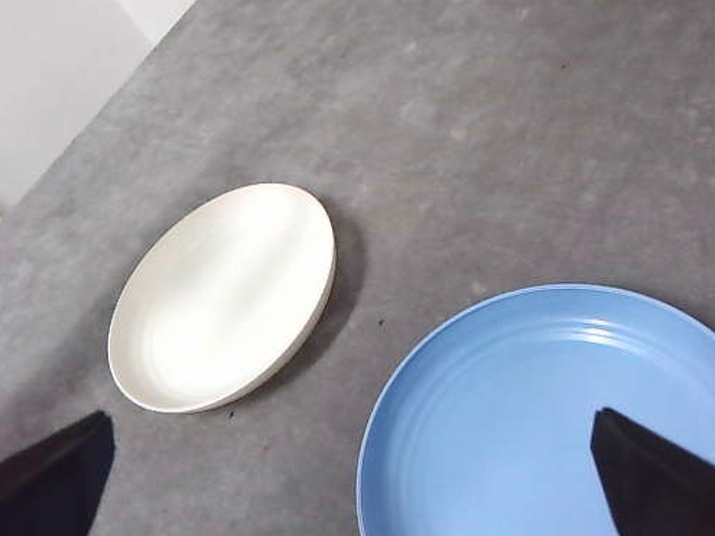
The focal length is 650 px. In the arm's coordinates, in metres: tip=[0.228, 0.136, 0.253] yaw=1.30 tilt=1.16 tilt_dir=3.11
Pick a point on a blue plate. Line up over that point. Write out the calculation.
Blue plate: pixel (572, 457)
Where the gripper would land: below the image
Offset right in the image ≈ 0.007 m
Offset up in the image ≈ 0.090 m
Image right, in the arm's axes = (cos(yaw), sin(yaw)) = (cos(1.30), sin(1.30)) = (0.267, 0.964)
Image up, in the arm's axes = (-sin(yaw), cos(yaw)) = (-0.964, 0.267)
Move = offset right × image right + offset up × image up = 0.007 × (0.267, 0.964) + 0.090 × (-0.964, 0.267) = (-0.085, 0.031) m
New position = tip + move = (0.228, 0.136) + (-0.085, 0.031) = (0.143, 0.167) m
Length of the move = √((-0.085)² + 0.031²) = 0.090 m
Lined up already (within 0.02 m)? 0.090 ≥ 0.02, so no
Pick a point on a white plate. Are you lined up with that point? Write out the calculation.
White plate: pixel (227, 295)
Where the gripper would land: below the image
Offset right in the image ≈ -0.219 m
Offset up in the image ≈ 0.269 m
Image right, in the arm's axes = (cos(yaw), sin(yaw)) = (cos(1.30), sin(1.30)) = (0.267, 0.964)
Image up, in the arm's axes = (-sin(yaw), cos(yaw)) = (-0.964, 0.267)
Move = offset right × image right + offset up × image up = -0.219 × (0.267, 0.964) + 0.269 × (-0.964, 0.267) = (-0.318, -0.139) m
New position = tip + move = (0.228, 0.136) + (-0.318, -0.139) = (-0.090, -0.003) m
Length of the move = √((-0.318)² + (-0.139)²) = 0.347 m
Lined up (within 0.02 m)? 0.347 ≥ 0.02, so no
